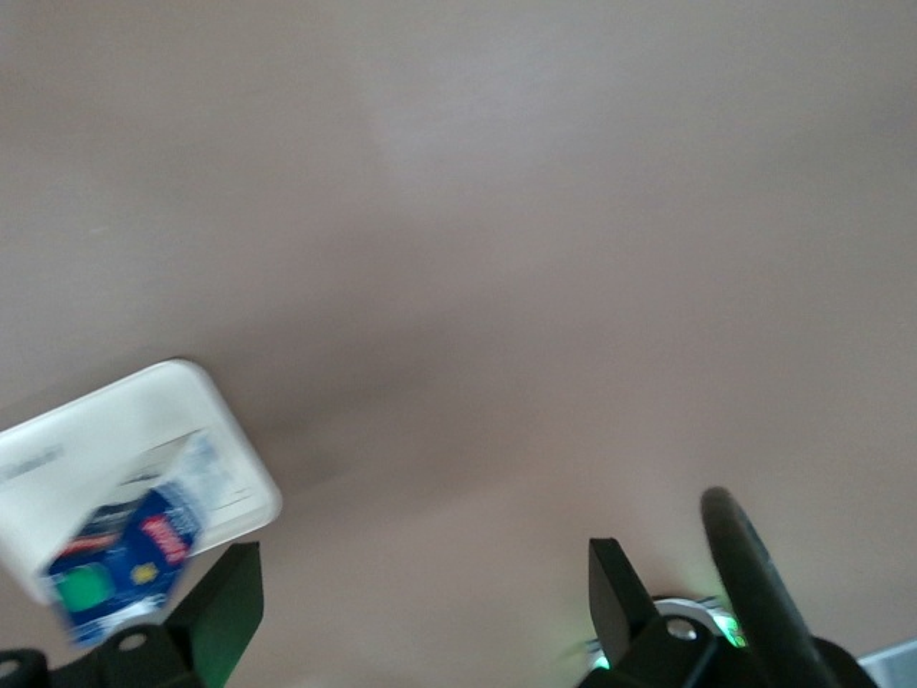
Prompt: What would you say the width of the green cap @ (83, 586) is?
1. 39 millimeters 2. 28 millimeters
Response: 1

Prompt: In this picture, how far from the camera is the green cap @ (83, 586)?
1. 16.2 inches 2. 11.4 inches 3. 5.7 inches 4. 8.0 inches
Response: 1

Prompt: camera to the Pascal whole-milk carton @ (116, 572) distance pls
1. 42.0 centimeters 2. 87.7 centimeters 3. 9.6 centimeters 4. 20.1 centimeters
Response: 1

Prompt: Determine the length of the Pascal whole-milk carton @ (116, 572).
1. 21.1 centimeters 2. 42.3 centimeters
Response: 1

